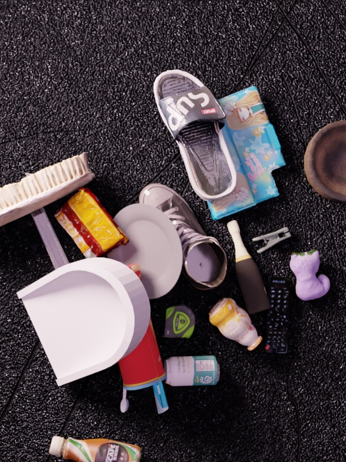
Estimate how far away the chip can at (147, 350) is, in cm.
107.0
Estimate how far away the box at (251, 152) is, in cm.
116.5
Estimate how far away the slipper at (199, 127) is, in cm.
111.0
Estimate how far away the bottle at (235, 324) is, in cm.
113.2
